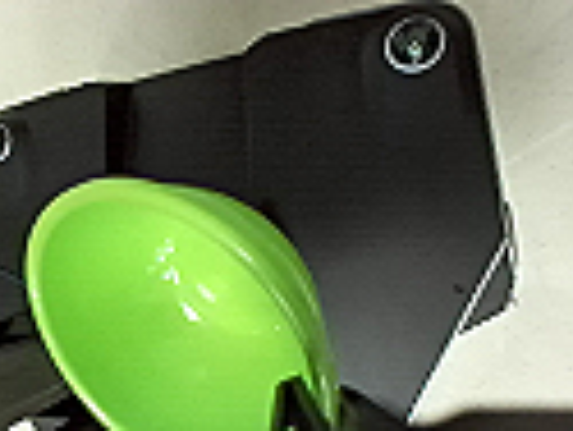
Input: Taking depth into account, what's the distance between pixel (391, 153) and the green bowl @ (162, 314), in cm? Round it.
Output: 29cm
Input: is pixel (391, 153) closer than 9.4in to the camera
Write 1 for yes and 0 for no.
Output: 0
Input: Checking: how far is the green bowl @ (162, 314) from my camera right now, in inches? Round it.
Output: 7in
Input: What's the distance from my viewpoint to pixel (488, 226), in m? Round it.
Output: 0.38m
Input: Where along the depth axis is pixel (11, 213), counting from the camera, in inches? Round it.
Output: 21in
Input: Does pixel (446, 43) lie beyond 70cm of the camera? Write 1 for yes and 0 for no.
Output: 0
